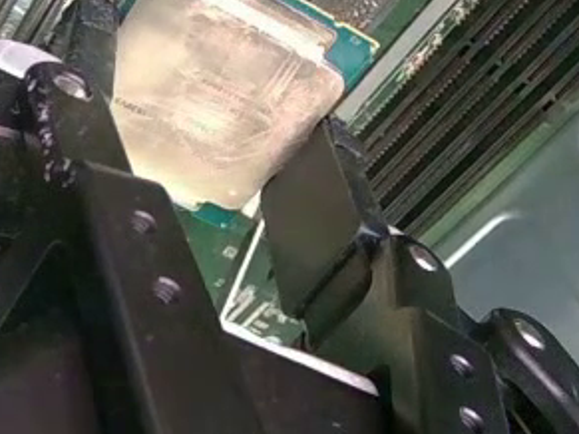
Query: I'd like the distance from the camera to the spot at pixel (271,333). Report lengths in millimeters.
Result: approx. 270 mm
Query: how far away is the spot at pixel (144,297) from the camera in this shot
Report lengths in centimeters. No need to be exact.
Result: approx. 8 cm
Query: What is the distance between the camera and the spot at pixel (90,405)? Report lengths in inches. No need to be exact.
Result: approx. 3 in
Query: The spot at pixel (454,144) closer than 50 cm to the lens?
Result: yes
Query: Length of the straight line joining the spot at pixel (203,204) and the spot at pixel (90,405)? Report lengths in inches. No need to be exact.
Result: approx. 4 in
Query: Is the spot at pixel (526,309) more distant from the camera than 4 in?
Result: yes
